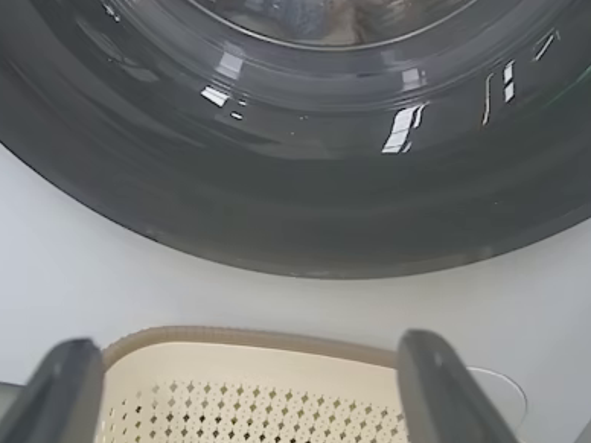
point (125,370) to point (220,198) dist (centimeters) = 13.8
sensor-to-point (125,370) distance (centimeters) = 46.7
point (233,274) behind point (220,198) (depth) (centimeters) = 6.8
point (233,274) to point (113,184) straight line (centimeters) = 10.8
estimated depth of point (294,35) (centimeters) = 41.0
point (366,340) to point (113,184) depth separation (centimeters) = 10.5
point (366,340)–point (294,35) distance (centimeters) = 21.3
